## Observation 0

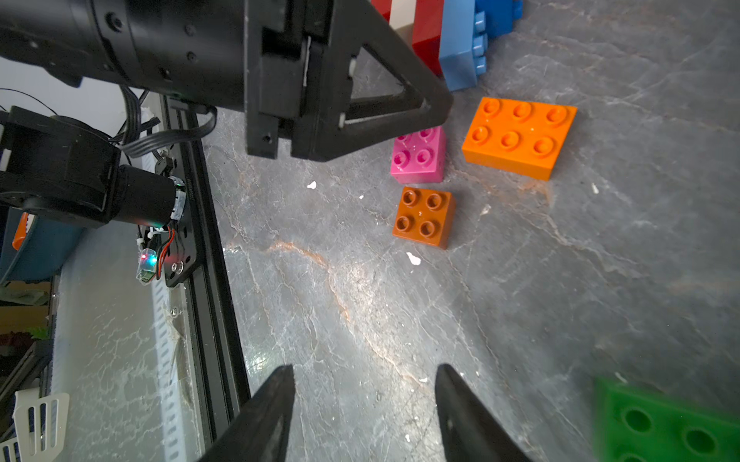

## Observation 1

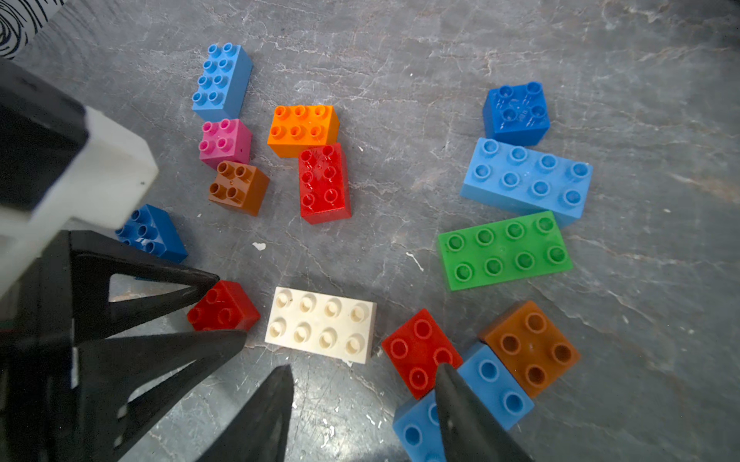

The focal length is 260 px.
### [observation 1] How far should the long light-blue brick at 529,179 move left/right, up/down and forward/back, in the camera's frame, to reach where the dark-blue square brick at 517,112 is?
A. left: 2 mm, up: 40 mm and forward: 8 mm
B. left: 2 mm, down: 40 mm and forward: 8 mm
A

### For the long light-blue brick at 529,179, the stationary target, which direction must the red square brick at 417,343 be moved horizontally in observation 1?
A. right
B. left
A

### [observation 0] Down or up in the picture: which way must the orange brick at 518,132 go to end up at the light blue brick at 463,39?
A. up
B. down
A

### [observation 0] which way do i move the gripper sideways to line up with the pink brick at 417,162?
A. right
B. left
A

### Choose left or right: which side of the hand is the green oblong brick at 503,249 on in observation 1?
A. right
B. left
A

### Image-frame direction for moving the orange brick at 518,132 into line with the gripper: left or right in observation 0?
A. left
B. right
A

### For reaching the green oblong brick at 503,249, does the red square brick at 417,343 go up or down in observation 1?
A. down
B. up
B

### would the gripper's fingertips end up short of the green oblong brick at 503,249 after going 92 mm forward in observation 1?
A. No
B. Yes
A

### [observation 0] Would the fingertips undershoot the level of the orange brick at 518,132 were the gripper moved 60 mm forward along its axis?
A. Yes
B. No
A

